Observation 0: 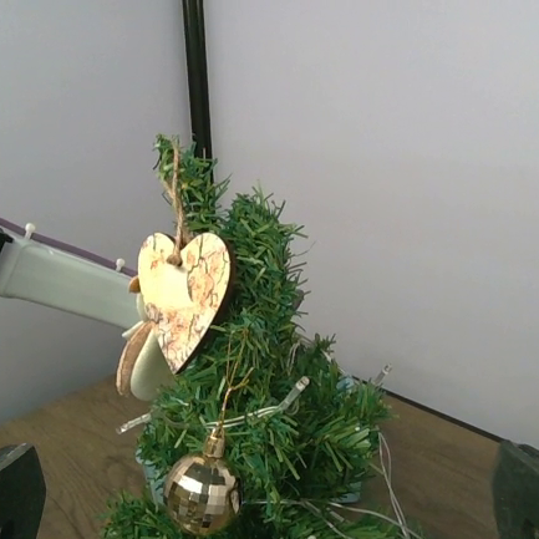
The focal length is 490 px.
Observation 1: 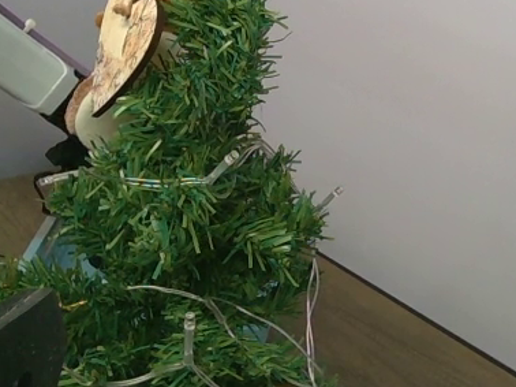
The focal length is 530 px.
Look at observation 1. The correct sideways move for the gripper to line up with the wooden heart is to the left.
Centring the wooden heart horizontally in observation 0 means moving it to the right.
